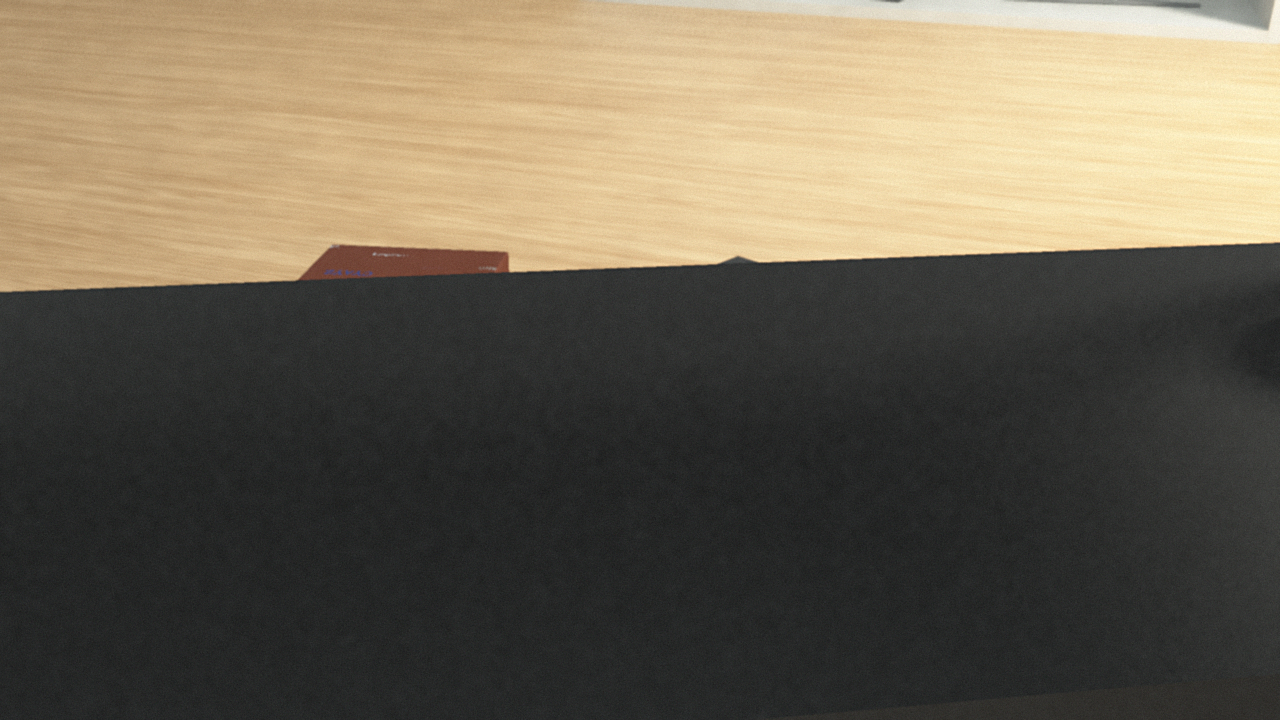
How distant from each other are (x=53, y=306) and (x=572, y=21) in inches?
52.37

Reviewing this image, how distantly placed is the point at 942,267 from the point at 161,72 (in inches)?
44.00

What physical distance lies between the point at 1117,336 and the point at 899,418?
0.245ft

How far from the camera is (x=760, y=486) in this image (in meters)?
0.229

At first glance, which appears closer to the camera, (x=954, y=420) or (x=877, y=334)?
(x=954, y=420)

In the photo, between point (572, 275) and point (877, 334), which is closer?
point (877, 334)

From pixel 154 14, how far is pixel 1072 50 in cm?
113.9

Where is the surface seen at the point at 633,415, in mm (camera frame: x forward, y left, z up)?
(255, 1, -11)

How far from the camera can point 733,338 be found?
0.291m

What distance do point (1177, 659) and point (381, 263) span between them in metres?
0.405

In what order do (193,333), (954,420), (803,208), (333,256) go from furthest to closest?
(803,208), (333,256), (193,333), (954,420)

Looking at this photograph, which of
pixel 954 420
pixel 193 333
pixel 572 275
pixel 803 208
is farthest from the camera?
pixel 803 208

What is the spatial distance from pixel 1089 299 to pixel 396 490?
0.188m

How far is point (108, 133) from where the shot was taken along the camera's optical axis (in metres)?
1.033

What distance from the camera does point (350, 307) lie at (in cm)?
30.7

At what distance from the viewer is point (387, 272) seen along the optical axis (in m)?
0.520

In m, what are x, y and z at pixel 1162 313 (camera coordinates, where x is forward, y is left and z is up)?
(0.308, -0.131, 0.012)

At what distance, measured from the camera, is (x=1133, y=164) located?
3.201ft

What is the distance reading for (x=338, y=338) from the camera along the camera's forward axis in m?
0.289

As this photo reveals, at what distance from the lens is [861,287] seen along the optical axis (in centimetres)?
32.2

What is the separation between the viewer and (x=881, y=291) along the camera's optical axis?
1.050ft

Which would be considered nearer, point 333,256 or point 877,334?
point 877,334

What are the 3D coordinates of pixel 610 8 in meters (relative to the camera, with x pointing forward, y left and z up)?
(1.666, 0.040, 0.475)
